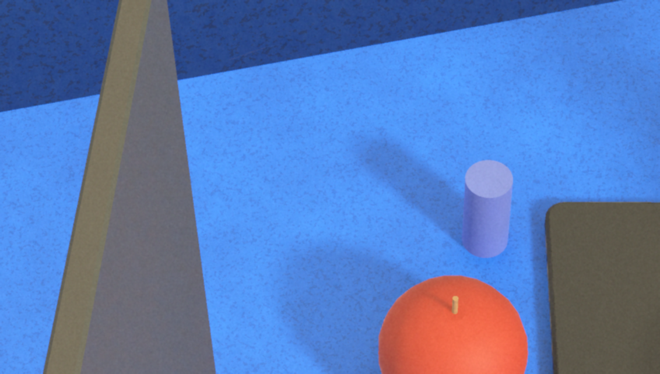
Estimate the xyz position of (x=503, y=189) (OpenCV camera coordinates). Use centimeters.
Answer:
(8.0, 0.1, 87.9)

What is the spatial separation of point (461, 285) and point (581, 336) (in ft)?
0.25

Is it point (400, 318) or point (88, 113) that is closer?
point (400, 318)

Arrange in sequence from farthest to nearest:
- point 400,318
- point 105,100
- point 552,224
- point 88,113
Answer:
1. point 88,113
2. point 552,224
3. point 400,318
4. point 105,100

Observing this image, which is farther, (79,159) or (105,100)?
(79,159)

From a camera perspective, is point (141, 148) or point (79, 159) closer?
point (141, 148)

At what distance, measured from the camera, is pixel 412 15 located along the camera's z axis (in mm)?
1478

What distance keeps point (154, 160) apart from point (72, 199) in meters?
0.46

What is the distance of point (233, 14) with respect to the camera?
4.701 ft

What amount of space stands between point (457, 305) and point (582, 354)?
8.4 cm

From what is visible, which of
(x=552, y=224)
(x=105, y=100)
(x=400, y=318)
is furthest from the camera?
(x=552, y=224)

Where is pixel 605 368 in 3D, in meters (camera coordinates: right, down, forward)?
(0.125, 0.082, 0.865)

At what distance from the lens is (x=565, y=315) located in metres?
0.88

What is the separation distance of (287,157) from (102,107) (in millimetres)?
506

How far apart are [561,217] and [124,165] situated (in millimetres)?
498

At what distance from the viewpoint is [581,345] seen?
87.3 centimetres

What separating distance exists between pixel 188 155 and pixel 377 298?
0.13 metres

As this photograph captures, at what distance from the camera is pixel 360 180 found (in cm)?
94.4

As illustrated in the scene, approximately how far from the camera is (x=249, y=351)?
88.5cm

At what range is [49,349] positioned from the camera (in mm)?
409

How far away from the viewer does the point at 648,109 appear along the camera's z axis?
96.8cm

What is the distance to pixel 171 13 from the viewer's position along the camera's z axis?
141.8cm

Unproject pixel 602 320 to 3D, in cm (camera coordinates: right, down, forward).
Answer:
(12.6, 6.2, 88.1)
